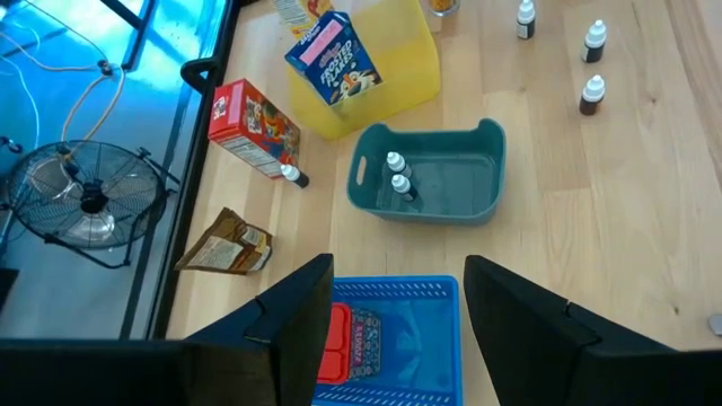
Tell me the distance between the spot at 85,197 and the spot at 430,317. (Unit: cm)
170.5
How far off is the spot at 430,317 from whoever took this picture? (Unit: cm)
36.1
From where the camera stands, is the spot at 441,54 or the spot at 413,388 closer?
spot at 413,388
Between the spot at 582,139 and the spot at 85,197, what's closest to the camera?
spot at 582,139
